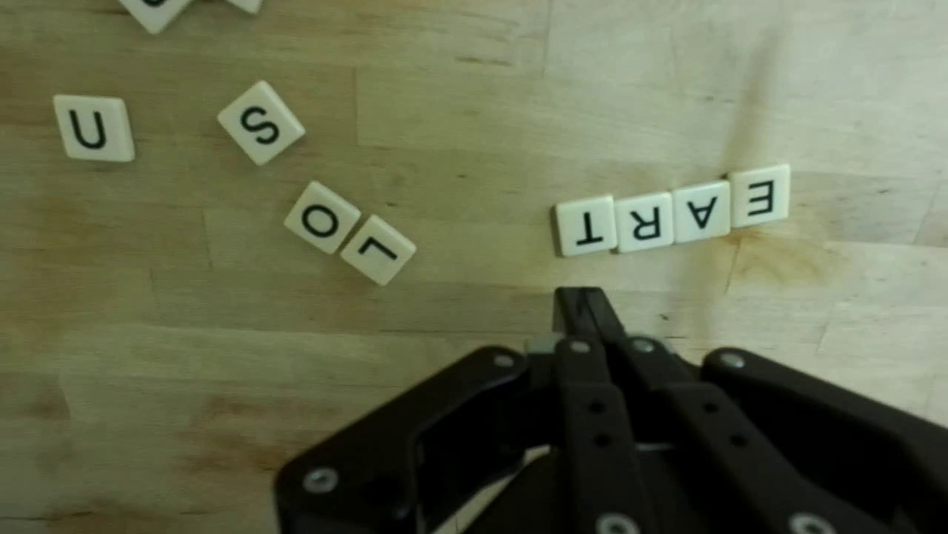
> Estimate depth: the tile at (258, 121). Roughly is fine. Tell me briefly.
6 inches from the camera.
